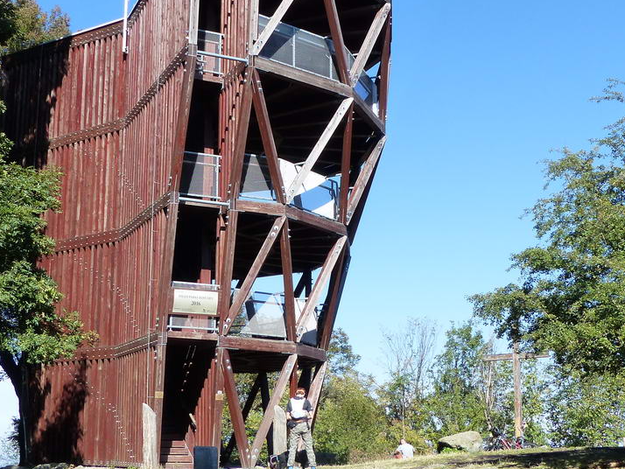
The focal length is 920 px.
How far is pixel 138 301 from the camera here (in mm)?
26969

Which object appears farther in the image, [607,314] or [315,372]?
[315,372]

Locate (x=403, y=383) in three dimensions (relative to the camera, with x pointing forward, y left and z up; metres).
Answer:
(59.19, -5.77, -9.49)

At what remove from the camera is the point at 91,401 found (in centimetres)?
2970

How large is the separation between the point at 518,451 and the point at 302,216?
986 cm

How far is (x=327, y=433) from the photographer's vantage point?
54427 mm

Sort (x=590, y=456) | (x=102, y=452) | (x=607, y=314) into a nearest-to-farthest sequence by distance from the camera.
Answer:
1. (x=607, y=314)
2. (x=590, y=456)
3. (x=102, y=452)

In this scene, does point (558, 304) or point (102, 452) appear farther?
point (102, 452)

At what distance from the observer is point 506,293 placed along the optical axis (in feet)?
71.6

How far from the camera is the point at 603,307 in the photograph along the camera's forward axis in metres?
18.6

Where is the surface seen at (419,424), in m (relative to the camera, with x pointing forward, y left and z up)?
(59.68, -6.86, -12.17)

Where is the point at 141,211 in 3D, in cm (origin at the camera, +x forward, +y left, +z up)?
(2791, 524, 71)

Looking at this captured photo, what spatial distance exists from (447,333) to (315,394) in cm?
3392

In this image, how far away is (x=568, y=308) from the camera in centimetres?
2023

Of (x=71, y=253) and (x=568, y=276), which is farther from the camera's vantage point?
(x=71, y=253)

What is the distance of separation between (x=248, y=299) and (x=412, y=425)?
35432mm

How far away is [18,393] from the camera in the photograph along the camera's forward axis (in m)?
33.7

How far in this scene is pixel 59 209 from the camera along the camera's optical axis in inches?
1188

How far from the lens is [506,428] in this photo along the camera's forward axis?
191 feet

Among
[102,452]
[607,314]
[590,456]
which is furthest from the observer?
[102,452]

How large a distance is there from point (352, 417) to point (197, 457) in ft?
132

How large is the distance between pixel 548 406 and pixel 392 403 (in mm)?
9521

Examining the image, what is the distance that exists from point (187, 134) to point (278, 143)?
415cm
